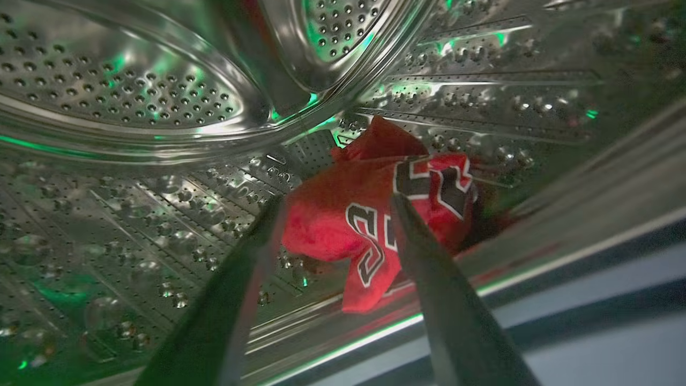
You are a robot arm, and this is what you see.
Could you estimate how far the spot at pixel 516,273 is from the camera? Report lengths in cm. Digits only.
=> 14.7
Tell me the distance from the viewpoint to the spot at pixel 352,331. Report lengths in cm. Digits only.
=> 18.1
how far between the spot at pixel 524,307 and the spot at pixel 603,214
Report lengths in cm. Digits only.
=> 6.2
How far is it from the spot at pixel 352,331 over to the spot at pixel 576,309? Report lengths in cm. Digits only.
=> 12.8
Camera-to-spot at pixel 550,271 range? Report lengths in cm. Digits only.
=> 13.5
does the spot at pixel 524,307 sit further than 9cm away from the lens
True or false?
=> True
